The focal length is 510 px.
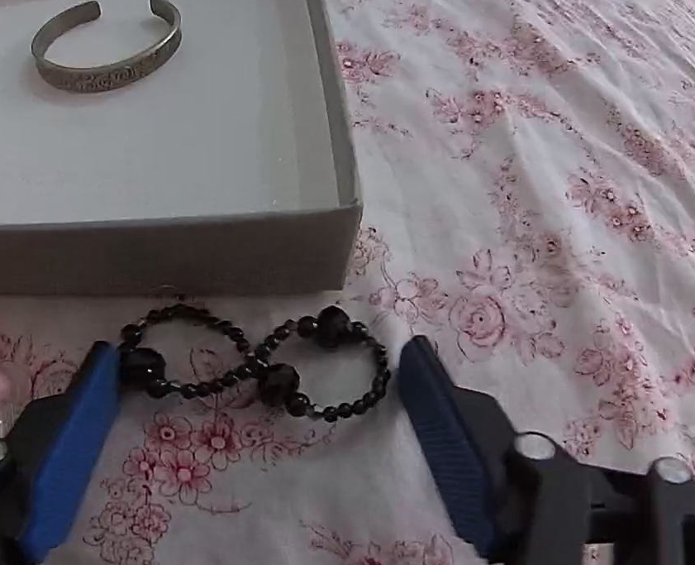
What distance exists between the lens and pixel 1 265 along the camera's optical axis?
0.11m

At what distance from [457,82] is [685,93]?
151 millimetres

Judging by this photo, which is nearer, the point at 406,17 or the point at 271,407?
the point at 271,407

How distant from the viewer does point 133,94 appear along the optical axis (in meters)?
0.17

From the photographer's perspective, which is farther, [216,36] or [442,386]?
[216,36]

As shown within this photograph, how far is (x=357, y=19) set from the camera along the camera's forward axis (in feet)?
0.70

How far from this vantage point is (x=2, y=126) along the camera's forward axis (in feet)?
0.50

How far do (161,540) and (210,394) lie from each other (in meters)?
0.04

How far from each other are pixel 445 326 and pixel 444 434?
1.81 inches

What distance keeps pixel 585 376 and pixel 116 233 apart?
0.13 m

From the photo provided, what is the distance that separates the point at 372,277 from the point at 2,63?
7.30 inches

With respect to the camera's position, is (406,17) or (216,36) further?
(406,17)

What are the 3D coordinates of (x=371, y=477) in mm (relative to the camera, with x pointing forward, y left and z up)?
(114, -7, -46)

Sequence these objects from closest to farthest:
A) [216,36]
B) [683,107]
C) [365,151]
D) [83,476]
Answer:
[83,476] < [365,151] < [216,36] < [683,107]

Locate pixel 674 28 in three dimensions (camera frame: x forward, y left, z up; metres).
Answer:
(0.277, -0.245, 0.166)

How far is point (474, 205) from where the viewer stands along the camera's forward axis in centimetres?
16.1

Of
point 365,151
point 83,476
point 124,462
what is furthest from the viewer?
point 365,151

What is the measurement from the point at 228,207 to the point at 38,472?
9.7 cm

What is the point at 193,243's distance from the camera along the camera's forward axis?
0.11 meters

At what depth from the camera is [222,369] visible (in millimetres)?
122

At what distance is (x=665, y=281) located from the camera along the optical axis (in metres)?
0.15

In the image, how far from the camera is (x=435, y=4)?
9.11 inches

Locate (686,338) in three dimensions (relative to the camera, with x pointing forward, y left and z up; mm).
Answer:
(143, -114, -22)
